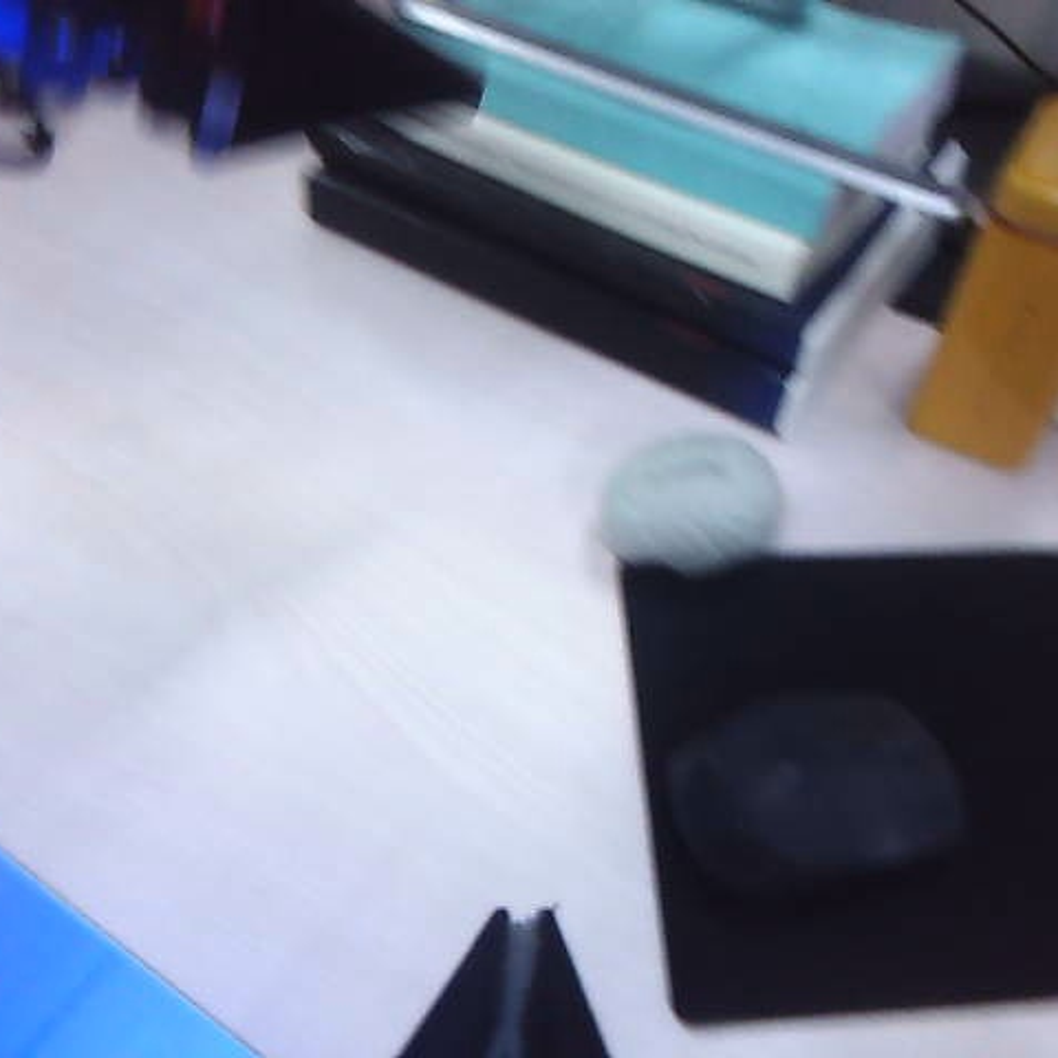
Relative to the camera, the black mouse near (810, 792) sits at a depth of 0.32 meters.
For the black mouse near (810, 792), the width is 0.06 meters.
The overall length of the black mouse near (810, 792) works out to 0.10 meters.
